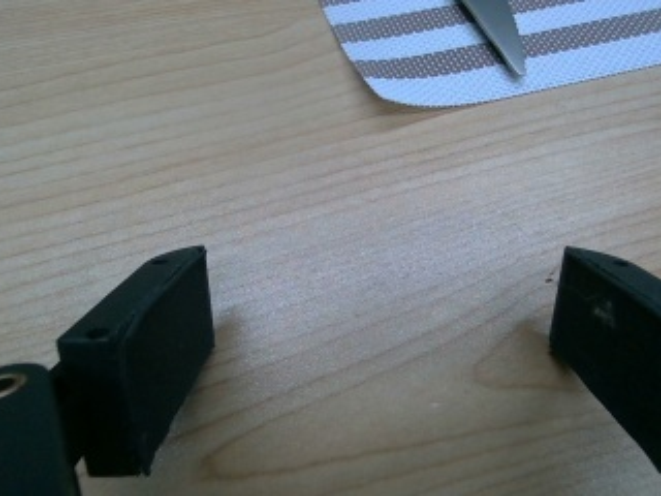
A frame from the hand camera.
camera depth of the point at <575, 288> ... 8.3cm
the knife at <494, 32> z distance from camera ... 14.9cm
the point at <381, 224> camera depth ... 12.0cm
